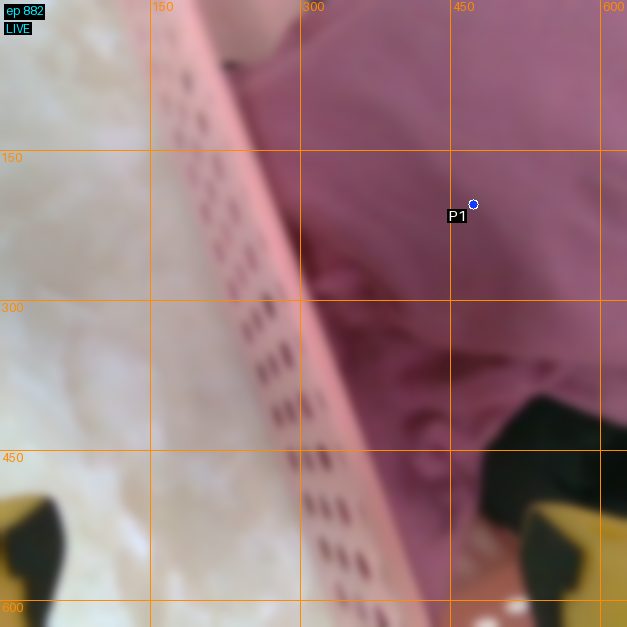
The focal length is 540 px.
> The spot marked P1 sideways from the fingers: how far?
Right 4 cm
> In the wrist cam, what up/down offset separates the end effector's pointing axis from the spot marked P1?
Up 4 cm
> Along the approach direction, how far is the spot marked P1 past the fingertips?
About 6 cm
